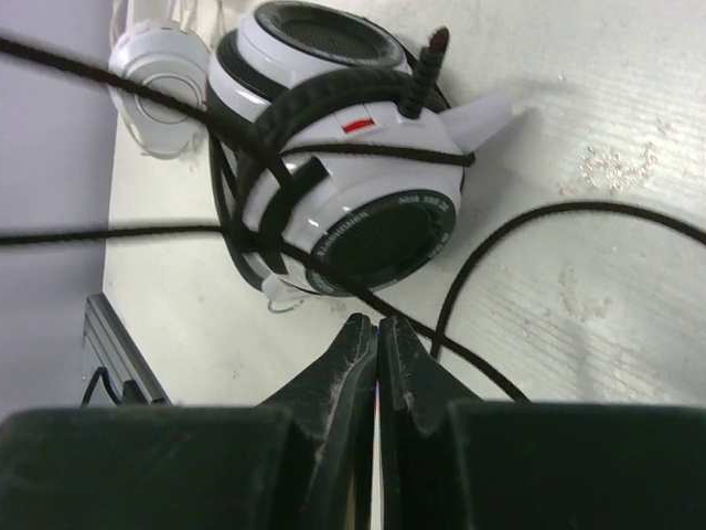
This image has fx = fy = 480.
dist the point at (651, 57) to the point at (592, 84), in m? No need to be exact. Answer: Around 0.02 m, point to point.
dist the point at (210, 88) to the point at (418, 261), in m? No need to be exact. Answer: Around 0.12 m, point to point.
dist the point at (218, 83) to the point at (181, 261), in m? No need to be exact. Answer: Around 0.31 m, point to point.
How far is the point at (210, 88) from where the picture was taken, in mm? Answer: I'd estimate 208 mm.
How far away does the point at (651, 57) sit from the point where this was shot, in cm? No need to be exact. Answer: It's roughly 16 cm from the lens.
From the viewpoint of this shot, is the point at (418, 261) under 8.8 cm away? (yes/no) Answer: No
